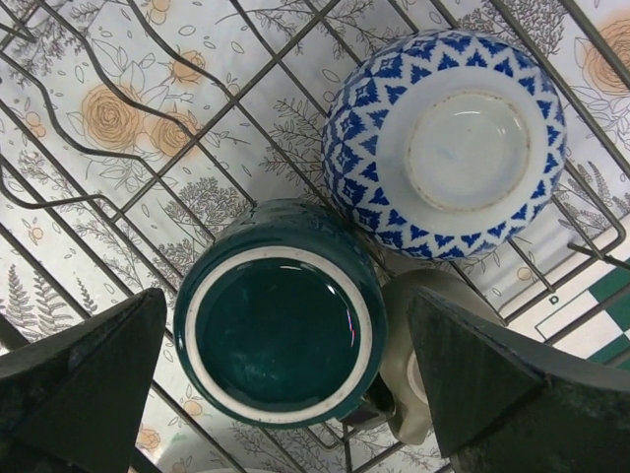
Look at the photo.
The distance separating the blue patterned bowl located at (x=444, y=142) from the fingertips is 86 millimeters.
In camera coordinates, the dark green mug located at (x=279, y=314) has a depth of 159 millimeters.
Centering the tool tip on the dark green mug located at (x=279, y=314) calls for a sideways translation of 2 millimeters to the left.
